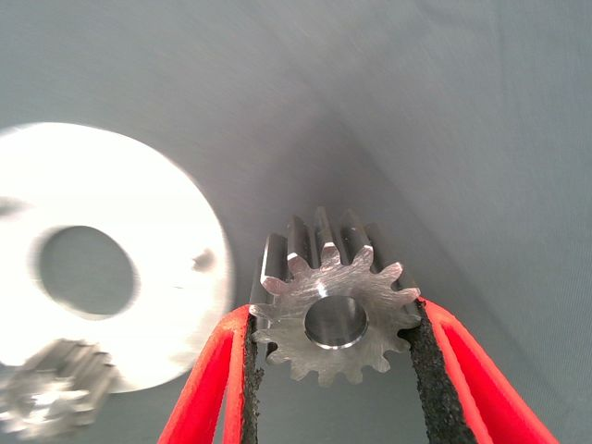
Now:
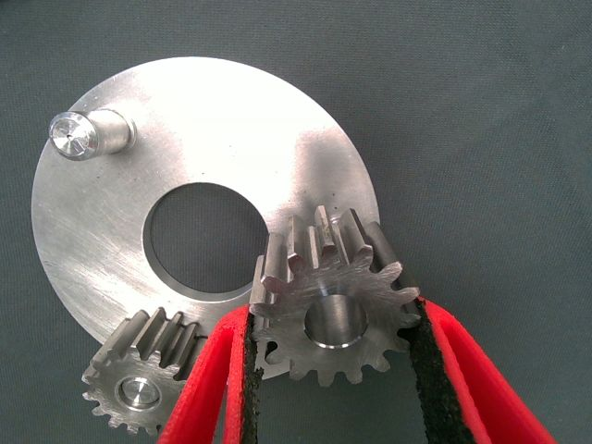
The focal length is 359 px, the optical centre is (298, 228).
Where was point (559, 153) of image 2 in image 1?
[365, 145]
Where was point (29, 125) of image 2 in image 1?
out of view
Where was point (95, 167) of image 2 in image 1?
out of view
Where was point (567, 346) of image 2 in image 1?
hidden
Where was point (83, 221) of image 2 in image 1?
out of view
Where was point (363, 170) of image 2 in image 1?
[192, 192]
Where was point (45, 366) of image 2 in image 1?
out of view
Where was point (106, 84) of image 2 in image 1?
out of view
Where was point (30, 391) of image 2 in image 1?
out of view
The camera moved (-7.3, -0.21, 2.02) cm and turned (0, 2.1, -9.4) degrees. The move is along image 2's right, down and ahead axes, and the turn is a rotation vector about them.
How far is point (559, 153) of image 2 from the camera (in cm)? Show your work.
In image 1: (365, 145)
Lens distortion: small
Corrected for the turn = (365, 145) rotated by (0, -2.1, 9.4) degrees = (364, 156)
Parallax in x = 364 - 559 = -195 px
Pixels from centre = 364 - 298 = 66 px
Depth = (focal length × move right - pixels from centre × move ahead) / parallax = (359 × (-7.3) - 66 × 2.02) / (-195) = (-2620.7 - 133.32) / (-195) = -2754.02 / (-195) = 14.1 cm
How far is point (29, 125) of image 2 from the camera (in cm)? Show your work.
In image 1: out of view, so can't triangulate
Estimated depth ≈ 13.3 cm
